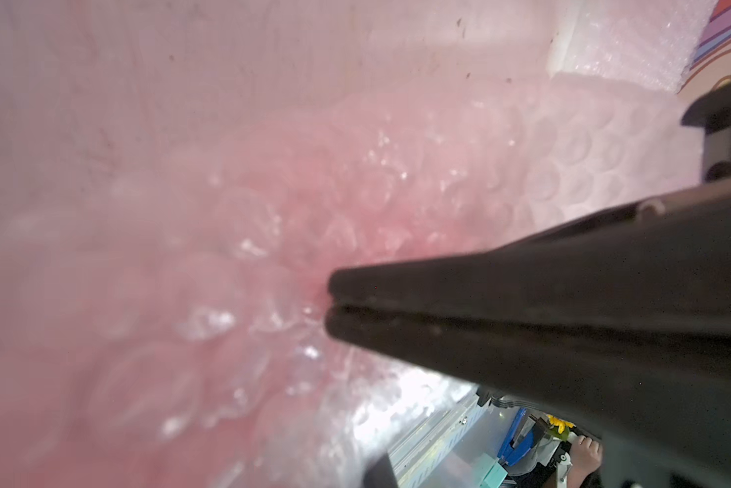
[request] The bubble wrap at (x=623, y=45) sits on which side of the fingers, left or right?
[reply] right
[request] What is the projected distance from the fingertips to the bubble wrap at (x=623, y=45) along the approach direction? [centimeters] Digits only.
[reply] 22
